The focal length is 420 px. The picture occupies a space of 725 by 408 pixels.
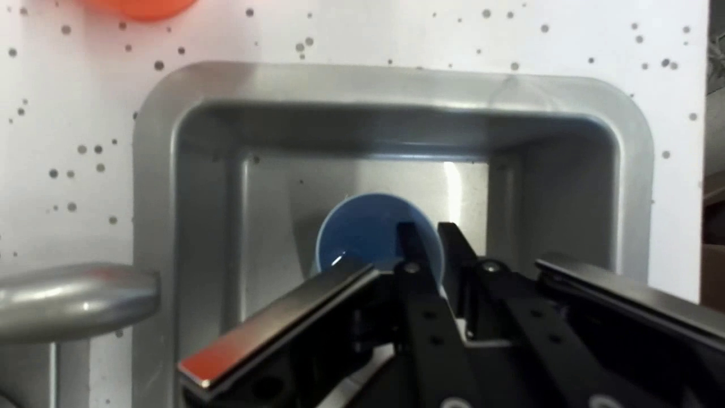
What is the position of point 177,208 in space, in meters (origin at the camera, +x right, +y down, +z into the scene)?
(-0.069, 0.002, 0.155)

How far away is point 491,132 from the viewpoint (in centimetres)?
18.9

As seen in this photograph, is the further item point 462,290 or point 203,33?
point 203,33

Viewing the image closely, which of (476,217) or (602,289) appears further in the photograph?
(476,217)

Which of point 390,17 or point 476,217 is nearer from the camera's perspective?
point 390,17

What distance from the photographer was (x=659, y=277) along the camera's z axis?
0.519 ft

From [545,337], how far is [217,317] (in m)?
0.165

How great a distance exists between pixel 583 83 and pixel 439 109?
0.185ft

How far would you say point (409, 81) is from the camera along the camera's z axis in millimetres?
155

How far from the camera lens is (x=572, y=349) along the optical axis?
0.082m

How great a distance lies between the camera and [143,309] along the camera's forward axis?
126mm

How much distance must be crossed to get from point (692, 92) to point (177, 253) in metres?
0.207

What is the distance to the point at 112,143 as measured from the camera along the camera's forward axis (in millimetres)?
152

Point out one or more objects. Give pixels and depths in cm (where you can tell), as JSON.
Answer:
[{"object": "light-blue cup", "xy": [363, 226]}, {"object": "grey sink", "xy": [396, 85], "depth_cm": 15.5}]

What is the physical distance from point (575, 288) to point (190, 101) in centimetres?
14.0

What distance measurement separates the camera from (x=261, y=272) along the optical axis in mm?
231

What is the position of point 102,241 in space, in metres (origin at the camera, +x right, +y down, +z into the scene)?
(-0.096, 0.014, 0.153)

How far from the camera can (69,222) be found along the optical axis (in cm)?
15.2
